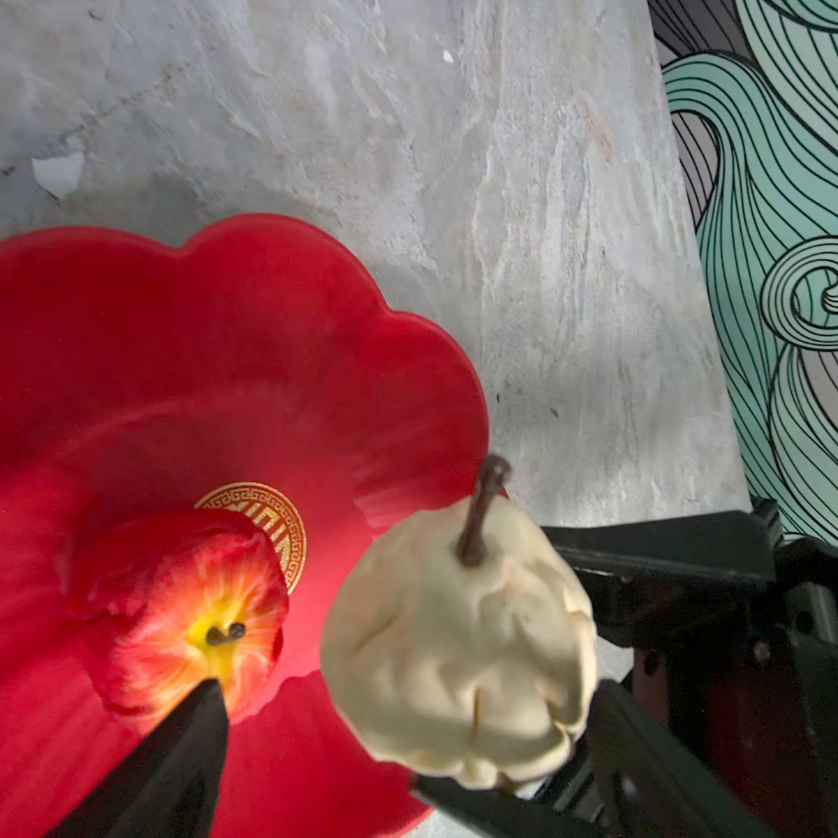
If the camera swivels sideways, in which direction, left or right, is the red apple lost before it is ever centred?
right
Is the horizontal gap from the red apple to the right edge bigger than half the image width?
yes
